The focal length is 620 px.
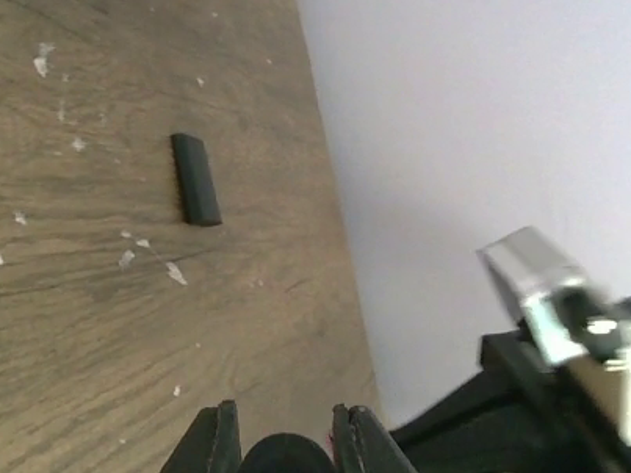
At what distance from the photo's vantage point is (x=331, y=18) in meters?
0.81

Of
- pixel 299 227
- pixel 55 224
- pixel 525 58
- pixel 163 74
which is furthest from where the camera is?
pixel 525 58

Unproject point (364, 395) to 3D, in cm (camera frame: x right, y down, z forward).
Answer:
(5.5, 18.3, 71.6)

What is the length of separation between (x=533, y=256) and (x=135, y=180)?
23.0cm

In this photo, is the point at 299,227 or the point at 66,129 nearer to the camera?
the point at 66,129

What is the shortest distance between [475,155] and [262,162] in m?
0.33

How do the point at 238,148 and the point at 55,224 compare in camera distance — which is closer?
the point at 55,224

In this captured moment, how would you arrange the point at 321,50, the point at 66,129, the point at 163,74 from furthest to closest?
the point at 321,50, the point at 163,74, the point at 66,129

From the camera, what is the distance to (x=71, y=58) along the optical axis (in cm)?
32.3

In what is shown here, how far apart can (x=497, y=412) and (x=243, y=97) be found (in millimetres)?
376

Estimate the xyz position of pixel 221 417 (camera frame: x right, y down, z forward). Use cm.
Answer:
(-1.4, 2.6, 8.8)

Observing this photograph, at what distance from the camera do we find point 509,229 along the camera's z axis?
772mm

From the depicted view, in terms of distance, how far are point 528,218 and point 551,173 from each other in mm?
61

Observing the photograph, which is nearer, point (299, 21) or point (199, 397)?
point (199, 397)

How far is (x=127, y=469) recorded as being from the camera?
0.31 metres

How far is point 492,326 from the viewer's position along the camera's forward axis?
79.0cm

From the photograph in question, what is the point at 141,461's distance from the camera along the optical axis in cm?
31.8

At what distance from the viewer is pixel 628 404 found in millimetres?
233

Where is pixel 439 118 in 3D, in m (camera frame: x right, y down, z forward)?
(0.155, -0.150, 0.782)

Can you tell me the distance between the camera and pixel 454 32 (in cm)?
76.7

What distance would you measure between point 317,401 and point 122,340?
0.29 meters

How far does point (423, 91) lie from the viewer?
30.84 inches

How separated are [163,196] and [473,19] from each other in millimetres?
531
